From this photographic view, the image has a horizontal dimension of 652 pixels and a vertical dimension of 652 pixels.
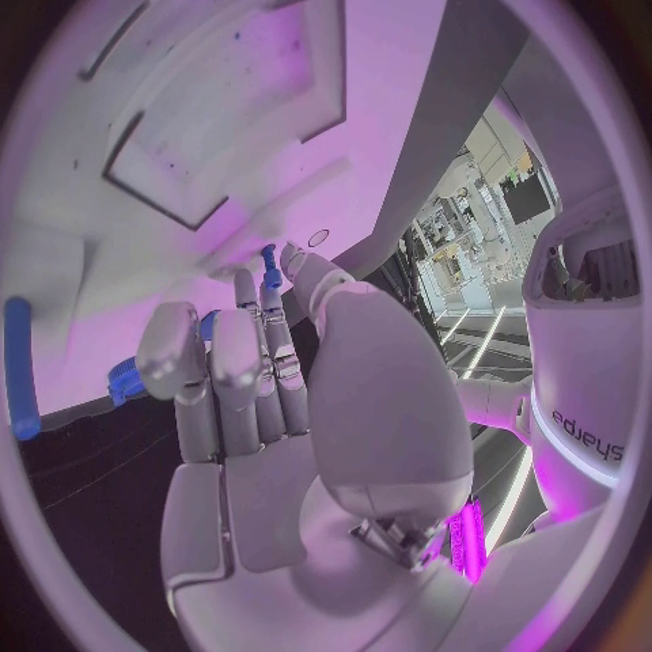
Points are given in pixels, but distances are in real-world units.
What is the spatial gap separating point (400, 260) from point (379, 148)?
67.5cm

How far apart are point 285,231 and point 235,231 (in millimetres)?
40

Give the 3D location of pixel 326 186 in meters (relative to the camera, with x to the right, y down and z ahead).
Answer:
(0.005, -0.075, 0.111)

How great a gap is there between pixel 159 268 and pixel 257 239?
0.065 m

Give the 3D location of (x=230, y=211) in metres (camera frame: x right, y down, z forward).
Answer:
(-0.047, -0.048, 0.082)

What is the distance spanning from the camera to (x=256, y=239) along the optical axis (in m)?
0.115

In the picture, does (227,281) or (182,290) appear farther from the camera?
(227,281)

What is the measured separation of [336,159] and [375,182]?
0.206ft

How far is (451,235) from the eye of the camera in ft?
8.894

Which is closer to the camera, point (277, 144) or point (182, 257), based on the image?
point (277, 144)

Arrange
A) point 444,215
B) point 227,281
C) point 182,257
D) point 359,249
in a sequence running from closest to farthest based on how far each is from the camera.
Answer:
point 182,257 → point 227,281 → point 359,249 → point 444,215

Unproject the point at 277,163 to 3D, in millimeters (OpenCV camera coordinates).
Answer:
(-20, -61, 73)

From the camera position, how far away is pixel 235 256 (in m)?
0.117

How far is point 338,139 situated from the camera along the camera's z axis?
3.13 inches

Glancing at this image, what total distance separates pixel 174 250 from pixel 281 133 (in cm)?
7.6

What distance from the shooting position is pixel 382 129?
0.085m

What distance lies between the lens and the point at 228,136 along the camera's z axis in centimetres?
3.8

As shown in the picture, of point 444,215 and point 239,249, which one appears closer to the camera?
point 239,249

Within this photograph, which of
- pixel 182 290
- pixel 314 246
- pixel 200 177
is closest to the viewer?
pixel 200 177

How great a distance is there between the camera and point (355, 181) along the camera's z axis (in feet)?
0.401

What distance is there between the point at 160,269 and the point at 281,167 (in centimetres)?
8.2

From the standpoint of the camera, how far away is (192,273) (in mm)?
103

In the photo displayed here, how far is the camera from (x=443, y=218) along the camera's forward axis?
8.935ft
